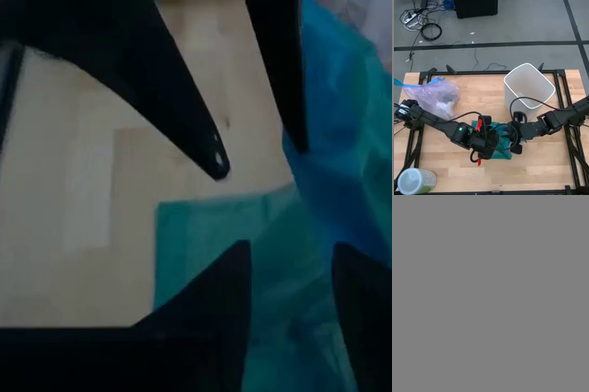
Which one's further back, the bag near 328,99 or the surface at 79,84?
The surface at 79,84.

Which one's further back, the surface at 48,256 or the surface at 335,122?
The surface at 48,256.

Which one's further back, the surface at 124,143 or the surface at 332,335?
The surface at 124,143.

